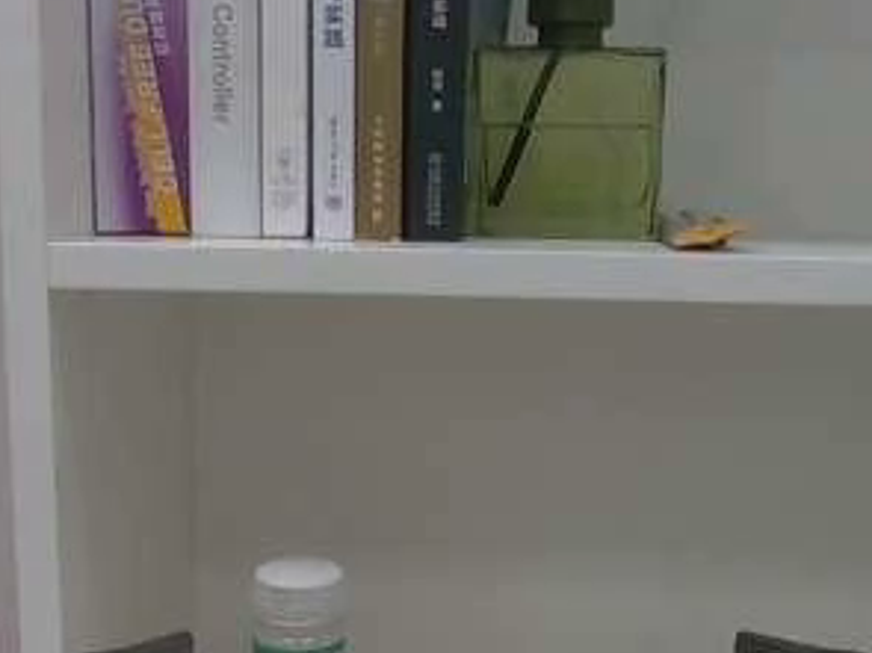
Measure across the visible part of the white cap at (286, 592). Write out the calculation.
Physical size ≈ 3.6 cm
Edges: (255, 592), (341, 592)
Size in pixels = 341 − 255 = 86 px
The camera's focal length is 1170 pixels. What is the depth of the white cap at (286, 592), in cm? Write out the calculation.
Distance from the camera = focal length × physical size ÷ size in pixels = 1170 × 3.6 ÷ 86 = 49.0 cm
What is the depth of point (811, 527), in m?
0.709
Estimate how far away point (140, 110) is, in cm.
50.4
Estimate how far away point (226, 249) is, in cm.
45.3
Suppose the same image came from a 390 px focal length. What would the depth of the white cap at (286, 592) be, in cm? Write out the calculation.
Distance from the camera = focal length × physical size ÷ size in pixels = 390 × 3.6 ÷ 86 = 16.3 cm
